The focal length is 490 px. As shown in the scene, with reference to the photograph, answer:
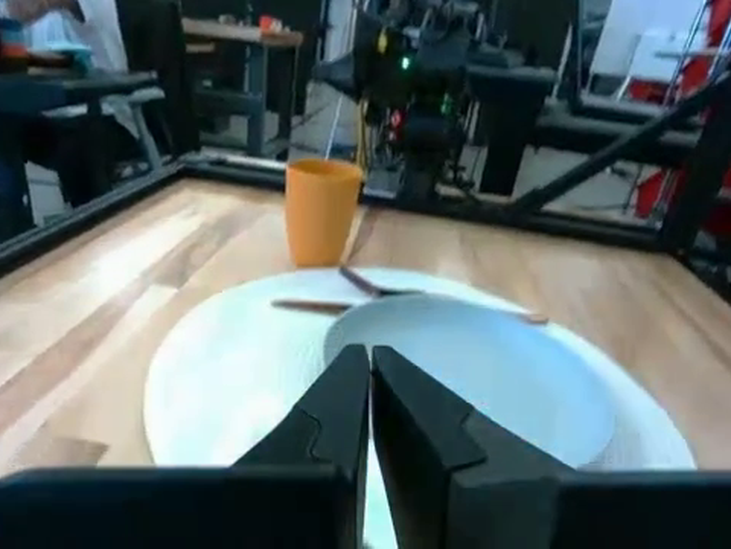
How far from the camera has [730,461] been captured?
0.32 meters

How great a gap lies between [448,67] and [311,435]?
2.140ft

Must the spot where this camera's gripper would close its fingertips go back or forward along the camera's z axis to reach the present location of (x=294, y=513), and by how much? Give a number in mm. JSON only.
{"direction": "back", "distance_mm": 76}

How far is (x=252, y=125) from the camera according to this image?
2420 mm

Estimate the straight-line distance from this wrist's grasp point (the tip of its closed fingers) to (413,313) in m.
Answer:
0.30

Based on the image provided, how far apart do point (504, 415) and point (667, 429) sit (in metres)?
0.11

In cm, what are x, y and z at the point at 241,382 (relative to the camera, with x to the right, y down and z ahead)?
(-8.0, 6.9, 31.2)

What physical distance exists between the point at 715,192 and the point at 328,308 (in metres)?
0.56

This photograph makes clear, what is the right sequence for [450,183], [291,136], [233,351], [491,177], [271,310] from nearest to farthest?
[233,351] → [271,310] → [450,183] → [491,177] → [291,136]

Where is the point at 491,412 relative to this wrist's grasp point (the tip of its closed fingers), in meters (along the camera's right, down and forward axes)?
(0.078, 0.067, 0.207)

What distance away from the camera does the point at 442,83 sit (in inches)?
25.61

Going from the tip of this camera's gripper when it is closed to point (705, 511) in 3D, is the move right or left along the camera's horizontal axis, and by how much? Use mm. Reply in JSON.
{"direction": "right", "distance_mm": 24}

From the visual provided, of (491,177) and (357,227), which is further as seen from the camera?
(491,177)

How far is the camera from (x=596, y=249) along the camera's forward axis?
2.144 feet

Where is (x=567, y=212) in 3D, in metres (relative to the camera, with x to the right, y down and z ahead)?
(0.284, -0.087, 0.723)

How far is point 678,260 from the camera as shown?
0.67 metres

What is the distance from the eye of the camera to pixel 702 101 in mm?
660

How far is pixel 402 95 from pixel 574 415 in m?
0.48

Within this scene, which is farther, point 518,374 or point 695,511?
point 518,374

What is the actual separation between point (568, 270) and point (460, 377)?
294 mm

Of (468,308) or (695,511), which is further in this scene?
(468,308)

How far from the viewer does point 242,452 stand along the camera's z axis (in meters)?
0.26

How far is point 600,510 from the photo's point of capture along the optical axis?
0.04 meters

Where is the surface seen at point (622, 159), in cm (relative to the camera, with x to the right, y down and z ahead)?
(35.9, -16.2, 72.4)

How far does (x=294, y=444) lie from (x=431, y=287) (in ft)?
1.34

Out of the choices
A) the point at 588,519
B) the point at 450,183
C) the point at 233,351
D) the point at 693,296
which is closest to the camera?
the point at 588,519

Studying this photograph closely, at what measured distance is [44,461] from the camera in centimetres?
23.9
